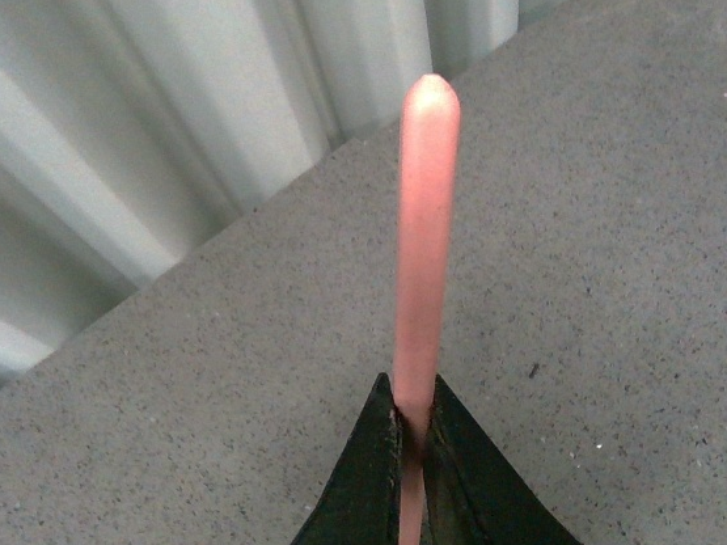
| camera-to-spot at pixel (434, 270) distance | 7.7 centimetres |
| depth reading for the spot at pixel (592, 144) | 37.6 centimetres |
| the spot at pixel (54, 295) distance from lens | 37.4 centimetres |
| d(the spot at pixel (725, 98), the spot at pixel (54, 295)) | 50.6 centimetres |
| the spot at pixel (432, 113) camera depth | 6.8 centimetres |
| the spot at pixel (493, 317) camera depth | 31.9 centimetres |
| the spot at pixel (440, 74) camera depth | 47.5 centimetres |
| measured distance the spot at pixel (493, 317) to the spot at pixel (432, 113) | 26.5 centimetres |
